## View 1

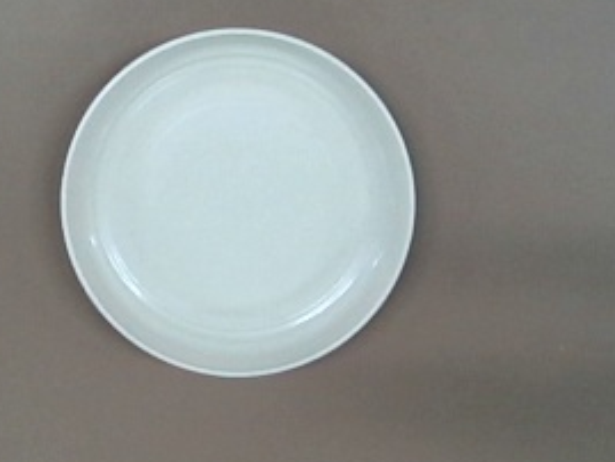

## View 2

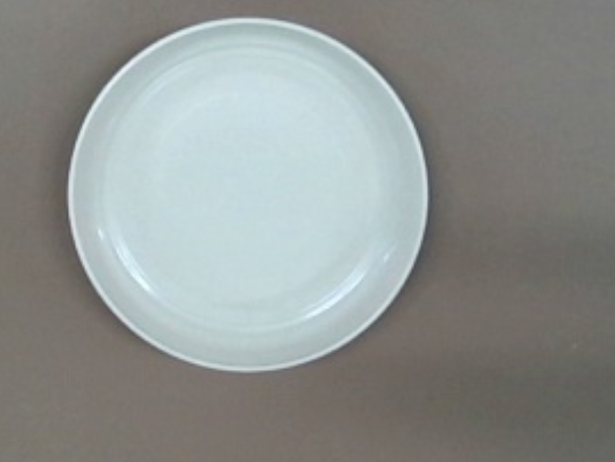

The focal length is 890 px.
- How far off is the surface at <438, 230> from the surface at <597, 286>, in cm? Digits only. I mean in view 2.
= 10.2
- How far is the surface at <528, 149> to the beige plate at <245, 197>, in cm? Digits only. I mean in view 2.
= 16.3
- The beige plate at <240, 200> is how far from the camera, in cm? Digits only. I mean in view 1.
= 51.4
